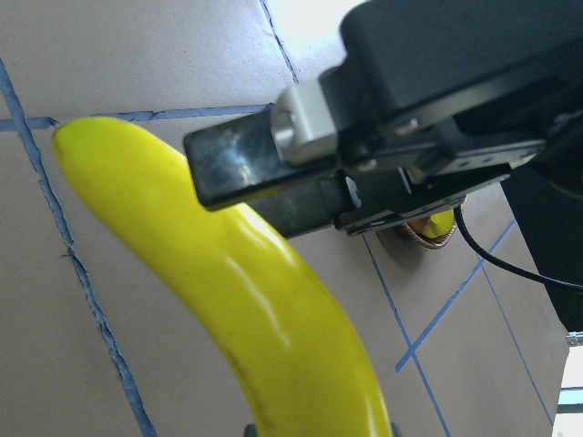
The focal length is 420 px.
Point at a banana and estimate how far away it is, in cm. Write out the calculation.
Pixel: (290, 345)
Edges: (189, 308), (283, 238)
Apparent span = √((283 - 189)² + (308 - 238)²) = 117 px
Physical span ≈ 3.9 cm
Distance from the camera = focal length × physical span / apparent span = 420 × 3.9 / 117 = 14.0 cm
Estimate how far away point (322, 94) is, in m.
0.112
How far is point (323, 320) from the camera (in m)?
0.134
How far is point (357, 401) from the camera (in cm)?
12.5
